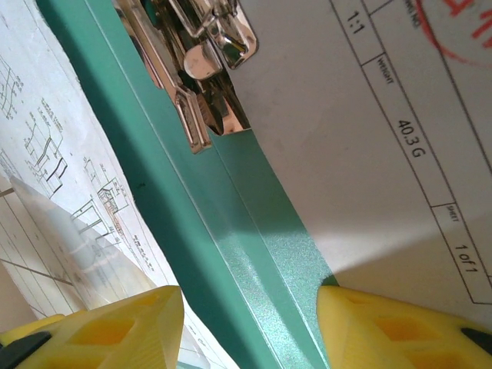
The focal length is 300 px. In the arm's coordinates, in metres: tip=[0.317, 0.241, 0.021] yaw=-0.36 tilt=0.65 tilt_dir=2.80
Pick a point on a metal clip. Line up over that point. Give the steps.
Metal clip: pixel (183, 38)
Going straight down, the gripper lands at: (272, 278)
Offset right in the picture ≈ -0.025 m
Offset up in the picture ≈ 0.073 m
Picture right, in the arm's axes = (cos(yaw), sin(yaw)) = (cos(-0.36), sin(-0.36)) = (0.936, -0.352)
Picture up, in the arm's axes = (-sin(yaw), cos(yaw)) = (0.352, 0.936)
Move = offset right · picture right + offset up · picture up = -0.025 · (0.936, -0.352) + 0.073 · (0.352, 0.936) = (0.002, 0.077) m
Goal = tip + move = (0.317, 0.241) + (0.002, 0.077) = (0.319, 0.318) m
Length of the move = √(0.002² + 0.077²) = 0.077 m
Lined up to begin with (within 0.02 m)? 0.077 ≥ 0.02, so no
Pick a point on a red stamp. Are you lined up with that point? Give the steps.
Red stamp: pixel (457, 26)
Going straight down, the gripper lands at: (272, 278)
Offset right in the picture ≈ 0.034 m
Offset up in the picture ≈ 0.074 m
Picture right, in the arm's axes = (cos(yaw), sin(yaw)) = (cos(-0.36), sin(-0.36)) = (0.936, -0.352)
Picture up, in the arm's axes = (-sin(yaw), cos(yaw)) = (0.352, 0.936)
Move = offset right · picture right + offset up · picture up = 0.034 · (0.936, -0.352) + 0.074 · (0.352, 0.936) = (0.058, 0.057) m
Goal = tip + move = (0.317, 0.241) + (0.058, 0.057) = (0.375, 0.298) m
Length of the move = √(0.058² + 0.057²) = 0.081 m
Lined up (within 0.02 m)? 0.081 ≥ 0.02, so no
